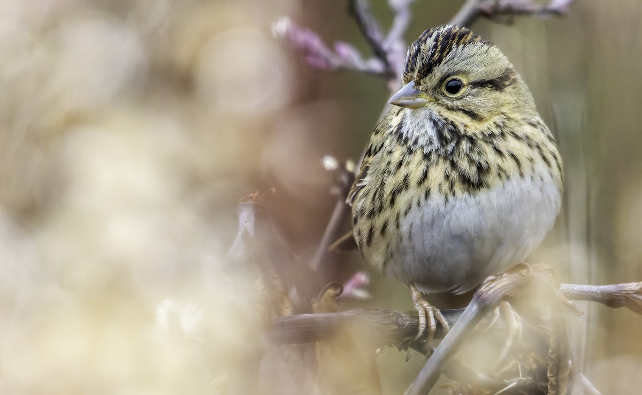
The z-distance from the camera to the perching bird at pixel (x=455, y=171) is 278 millimeters.
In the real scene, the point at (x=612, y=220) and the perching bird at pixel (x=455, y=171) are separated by 47 millimeters, point to point.
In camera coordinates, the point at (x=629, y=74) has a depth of 295 millimeters.
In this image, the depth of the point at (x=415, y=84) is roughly 279 millimeters.
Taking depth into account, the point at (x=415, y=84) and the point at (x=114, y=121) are 86 millimeters apart.
